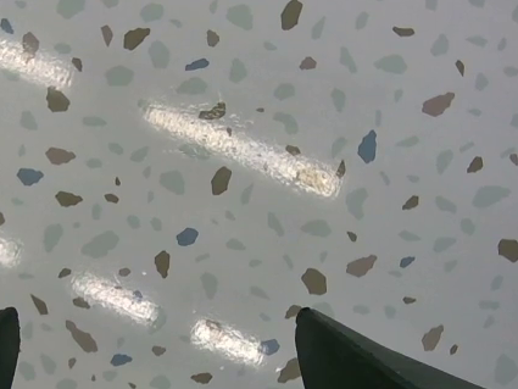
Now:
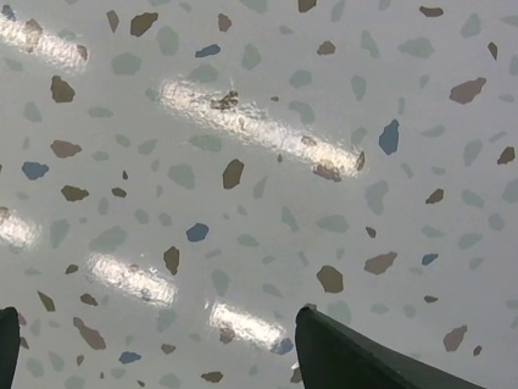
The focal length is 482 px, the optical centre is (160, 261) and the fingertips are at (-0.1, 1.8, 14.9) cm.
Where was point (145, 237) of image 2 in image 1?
[137, 241]
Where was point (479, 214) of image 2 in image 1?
[452, 219]
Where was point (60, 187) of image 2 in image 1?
[54, 192]
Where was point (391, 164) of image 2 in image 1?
[370, 171]
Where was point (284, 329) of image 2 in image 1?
[270, 331]
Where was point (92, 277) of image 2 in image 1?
[84, 280]
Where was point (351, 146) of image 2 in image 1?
[332, 155]
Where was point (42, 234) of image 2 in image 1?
[35, 239]
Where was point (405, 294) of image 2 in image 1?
[385, 295]
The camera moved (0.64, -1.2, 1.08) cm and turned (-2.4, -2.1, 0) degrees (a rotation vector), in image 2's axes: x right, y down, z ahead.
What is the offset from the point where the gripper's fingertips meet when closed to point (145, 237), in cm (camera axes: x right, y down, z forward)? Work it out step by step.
In image 1: (137, 241)
Lens distortion: small
Without the rotation = (137, 241) rotated by (2.4, 2.1, 0) degrees = (155, 221)
Disparity in y = 221 − 237 = -16 px
Pixels from centre = 221 − 261 = -40 px
Depth = (focal length × move down − pixels from centre × move ahead) ÷ disparity = (482 × (-1.2) − (-40) × 1.08) ÷ (-16) = (-578.4 − (-43.2)) ÷ (-16) = -535.2 ÷ (-16) = 33.5 cm
Right of the camera = (x − centre x) × depth ÷ focal length = (145 − 160) × 33.5 ÷ 482 = -1.0 cm
Down from the camera = (y − centre y) × depth ÷ focal length = (237 − 261) × 33.5 ÷ 482 = -1.7 cm
Offset = (right, down, depth) − fingertips = (-1.0, -1.7, 33.5) − (-0.1, 1.8, 14.9) = (-0.9, -3.5, 18.6) cm
Between the fingers? no
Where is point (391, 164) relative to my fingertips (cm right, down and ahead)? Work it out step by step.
In image 1: (370, 171)
Lens distortion: small, but the point shifts too little to triangulate reliably
Depth by eye ≈ 31.0 cm
Right of the camera ≈ 15.0 cm
Down from the camera ≈ -6.3 cm
Offset = (right, down, depth) − fingertips = (15.0, -6.3, 31.0) − (-0.1, 1.8, 14.9) = (15.1, -8.1, 16.1) cm
Between the fingers? no
